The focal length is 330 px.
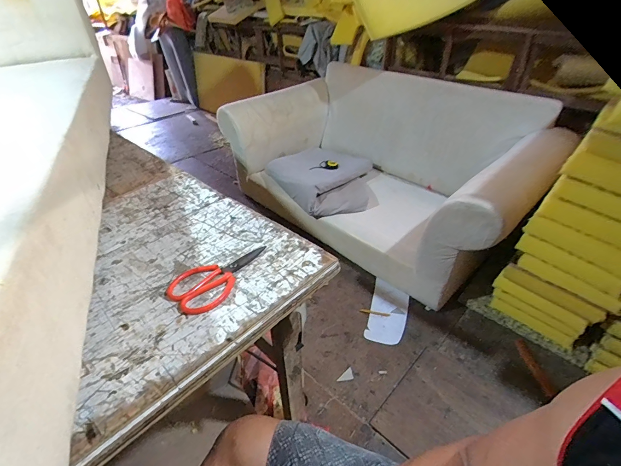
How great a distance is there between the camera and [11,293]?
0.325 meters

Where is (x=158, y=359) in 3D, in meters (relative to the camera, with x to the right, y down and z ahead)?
(-0.213, 0.178, 0.463)

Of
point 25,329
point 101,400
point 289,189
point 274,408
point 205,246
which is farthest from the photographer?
point 289,189

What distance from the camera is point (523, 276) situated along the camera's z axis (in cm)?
117.5

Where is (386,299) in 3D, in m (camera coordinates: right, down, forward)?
(0.352, 0.307, 1.534)

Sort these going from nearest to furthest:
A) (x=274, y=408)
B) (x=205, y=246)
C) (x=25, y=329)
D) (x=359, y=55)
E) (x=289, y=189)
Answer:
(x=25, y=329) < (x=205, y=246) < (x=274, y=408) < (x=289, y=189) < (x=359, y=55)

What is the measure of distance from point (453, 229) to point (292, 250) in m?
0.790

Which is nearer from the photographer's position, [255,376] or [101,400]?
[101,400]

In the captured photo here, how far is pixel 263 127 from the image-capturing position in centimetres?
189.7

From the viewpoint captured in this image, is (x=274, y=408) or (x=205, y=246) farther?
(x=274, y=408)

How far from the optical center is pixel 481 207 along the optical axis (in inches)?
42.99

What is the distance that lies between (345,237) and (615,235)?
979 mm

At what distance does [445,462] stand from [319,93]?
2145 mm

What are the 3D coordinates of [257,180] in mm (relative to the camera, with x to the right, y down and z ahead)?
(-321, -315, 1992)

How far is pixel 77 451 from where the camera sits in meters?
0.372

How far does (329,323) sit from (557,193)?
0.921 meters

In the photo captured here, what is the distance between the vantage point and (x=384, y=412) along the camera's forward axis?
42.59 inches

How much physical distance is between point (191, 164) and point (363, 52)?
151.4 centimetres

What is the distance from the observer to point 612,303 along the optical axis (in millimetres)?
1027

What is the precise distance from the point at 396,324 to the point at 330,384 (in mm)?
382

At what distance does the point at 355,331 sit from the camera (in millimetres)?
1352

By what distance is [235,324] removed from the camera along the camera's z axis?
0.513 meters

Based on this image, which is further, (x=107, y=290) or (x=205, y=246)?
(x=205, y=246)
